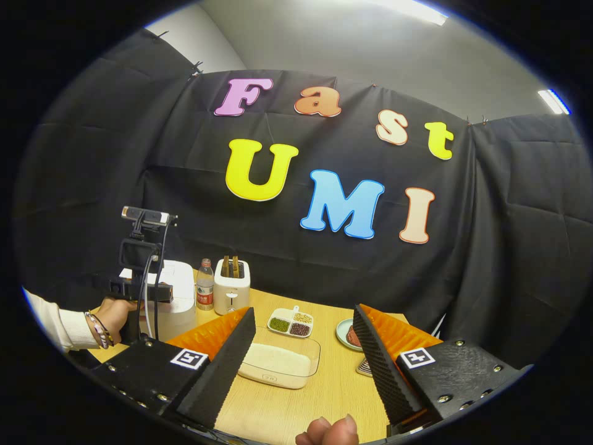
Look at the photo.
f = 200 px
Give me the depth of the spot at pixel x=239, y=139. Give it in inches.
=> about 31.8 inches
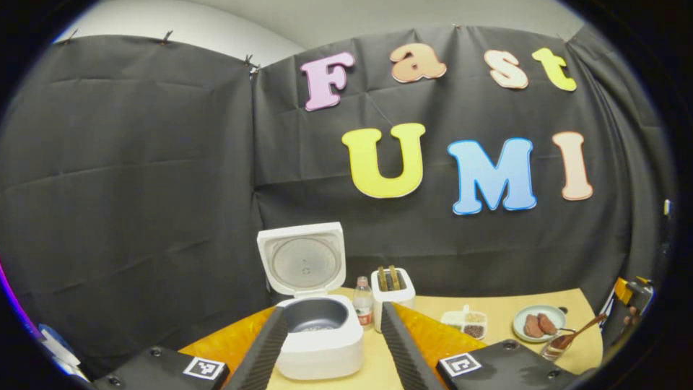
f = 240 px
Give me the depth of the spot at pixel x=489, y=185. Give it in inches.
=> about 31.1 inches
